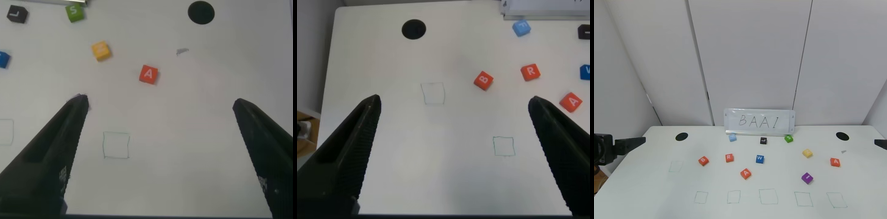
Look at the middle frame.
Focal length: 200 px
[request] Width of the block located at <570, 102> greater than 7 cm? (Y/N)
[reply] N
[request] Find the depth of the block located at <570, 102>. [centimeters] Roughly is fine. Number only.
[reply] 40
